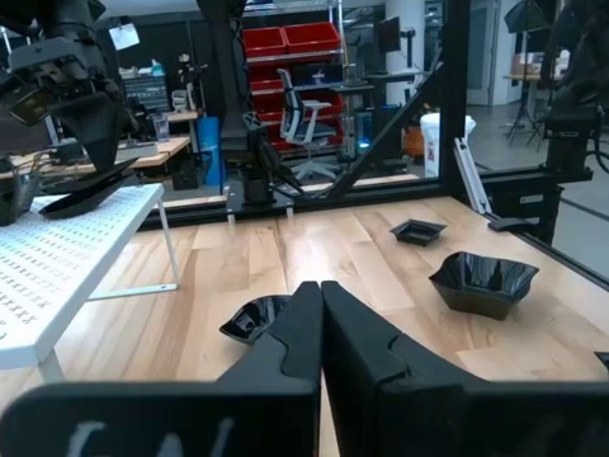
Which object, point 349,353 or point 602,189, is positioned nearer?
point 349,353

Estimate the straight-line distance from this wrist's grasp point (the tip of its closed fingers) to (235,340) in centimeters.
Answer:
32.0

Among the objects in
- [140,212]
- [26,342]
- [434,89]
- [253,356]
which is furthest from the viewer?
[434,89]

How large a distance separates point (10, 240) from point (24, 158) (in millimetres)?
2228

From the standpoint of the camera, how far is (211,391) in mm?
33

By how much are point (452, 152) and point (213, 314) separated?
533 mm

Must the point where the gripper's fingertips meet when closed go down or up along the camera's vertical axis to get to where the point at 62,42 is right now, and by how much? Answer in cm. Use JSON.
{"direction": "up", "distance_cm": 18.6}

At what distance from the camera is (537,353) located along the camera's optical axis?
35.4 centimetres

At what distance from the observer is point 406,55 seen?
372.0 cm

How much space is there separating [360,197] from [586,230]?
7.102ft

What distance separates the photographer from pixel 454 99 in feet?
2.403

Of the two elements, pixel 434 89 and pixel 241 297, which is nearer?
pixel 241 297

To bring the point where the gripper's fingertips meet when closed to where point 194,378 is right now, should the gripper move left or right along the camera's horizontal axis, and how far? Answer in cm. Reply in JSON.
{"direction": "left", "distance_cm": 10.2}

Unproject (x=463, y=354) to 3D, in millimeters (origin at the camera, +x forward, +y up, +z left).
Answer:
(357, -109, -137)

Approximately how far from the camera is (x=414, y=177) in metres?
0.847

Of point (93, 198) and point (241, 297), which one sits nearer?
point (93, 198)

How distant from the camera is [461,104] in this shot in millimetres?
735

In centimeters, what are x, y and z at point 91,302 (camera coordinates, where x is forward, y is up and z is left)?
(50.6, -9.4, 27.0)

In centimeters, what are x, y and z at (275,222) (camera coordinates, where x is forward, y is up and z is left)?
(71.5, 1.0, 5.0)

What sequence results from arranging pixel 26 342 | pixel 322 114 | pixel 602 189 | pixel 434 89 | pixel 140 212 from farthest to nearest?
1. pixel 322 114
2. pixel 602 189
3. pixel 434 89
4. pixel 140 212
5. pixel 26 342

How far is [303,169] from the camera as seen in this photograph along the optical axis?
397.5cm

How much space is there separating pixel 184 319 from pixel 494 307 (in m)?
0.320

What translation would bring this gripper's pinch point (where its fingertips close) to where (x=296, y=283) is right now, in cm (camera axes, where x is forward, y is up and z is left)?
(39.7, -4.8, 1.6)

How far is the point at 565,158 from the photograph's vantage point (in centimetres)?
75.4

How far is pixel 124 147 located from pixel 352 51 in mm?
2635

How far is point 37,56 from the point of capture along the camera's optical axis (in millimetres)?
354

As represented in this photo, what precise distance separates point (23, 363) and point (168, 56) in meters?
4.332
